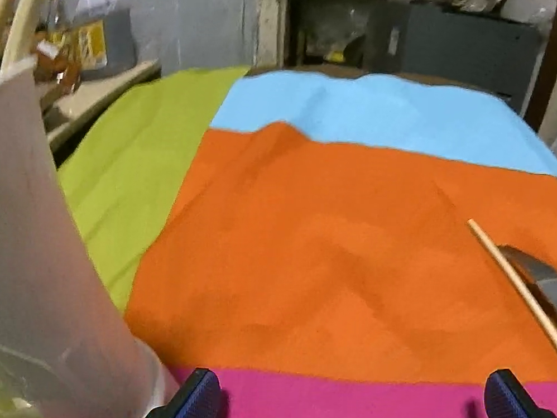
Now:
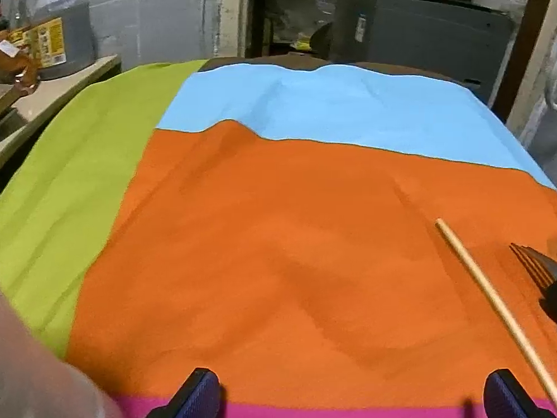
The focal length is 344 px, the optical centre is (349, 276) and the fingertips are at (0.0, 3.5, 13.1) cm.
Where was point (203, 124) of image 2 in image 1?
[256, 125]
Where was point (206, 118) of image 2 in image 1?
[257, 120]
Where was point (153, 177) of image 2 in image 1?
[208, 171]
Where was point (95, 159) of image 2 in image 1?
[146, 154]
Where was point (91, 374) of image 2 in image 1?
[152, 345]
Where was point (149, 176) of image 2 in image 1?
[204, 171]
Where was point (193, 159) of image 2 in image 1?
[246, 156]
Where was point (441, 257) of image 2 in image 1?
[480, 253]
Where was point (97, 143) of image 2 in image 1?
[148, 139]
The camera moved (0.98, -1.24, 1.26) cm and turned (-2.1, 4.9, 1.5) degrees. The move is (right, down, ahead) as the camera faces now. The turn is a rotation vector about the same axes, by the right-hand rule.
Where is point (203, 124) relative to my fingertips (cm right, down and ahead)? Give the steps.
Same point in image 1: (256, 125)
Lens distortion: too large to triangulate
Depth ~ 22.5 cm
Right of the camera ~ -11.0 cm
Down from the camera ~ -11.5 cm
From the fingertips = (right, down, depth) - fingertips = (-11.0, -11.5, 22.5) - (0.0, 3.5, 13.1) = (-11.0, -15.0, 9.4) cm
Is that point where the fingertips would close? no
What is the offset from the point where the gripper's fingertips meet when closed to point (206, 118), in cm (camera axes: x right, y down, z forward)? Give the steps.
Same point in image 1: (257, 120)
Lens distortion: too large to triangulate
Depth ~ 23.0 cm
Right of the camera ~ -11.1 cm
Down from the camera ~ -12.3 cm
From the fingertips = (right, down, depth) - fingertips = (-11.1, -12.3, 23.0) - (0.0, 3.5, 13.1) = (-11.1, -15.8, 9.9) cm
Is that point where the fingertips would close? no
